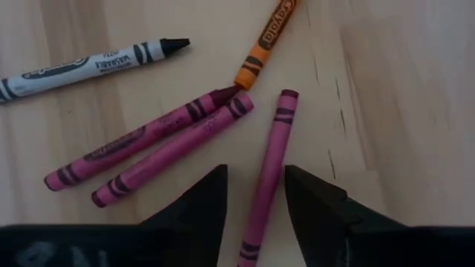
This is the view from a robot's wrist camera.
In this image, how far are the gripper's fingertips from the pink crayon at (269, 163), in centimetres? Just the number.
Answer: 0.8
